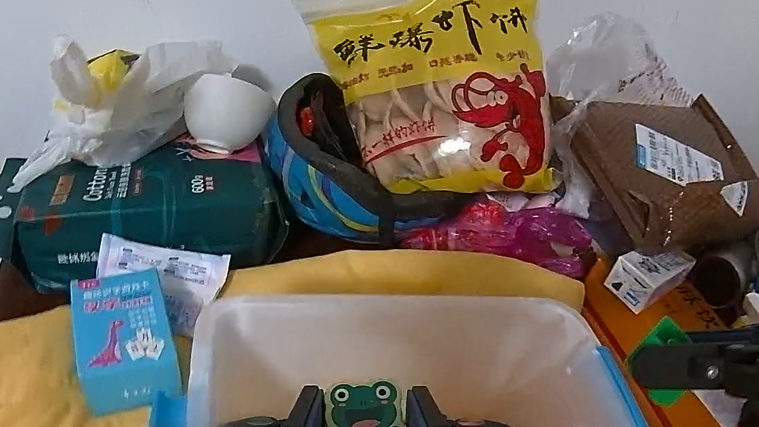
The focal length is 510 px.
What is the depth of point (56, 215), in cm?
41.2
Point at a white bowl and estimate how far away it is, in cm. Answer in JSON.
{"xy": [226, 112], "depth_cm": 48.0}
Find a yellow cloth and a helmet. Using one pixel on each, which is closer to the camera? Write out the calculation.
Yellow cloth: pixel (14, 417), depth ≈ 31.9 cm
Helmet: pixel (336, 198), depth ≈ 49.6 cm
Depths: 31.9 < 49.6
Closer to the camera: yellow cloth
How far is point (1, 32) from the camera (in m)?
0.42
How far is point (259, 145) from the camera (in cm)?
54.9
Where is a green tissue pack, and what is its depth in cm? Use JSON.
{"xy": [192, 198], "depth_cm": 45.9}
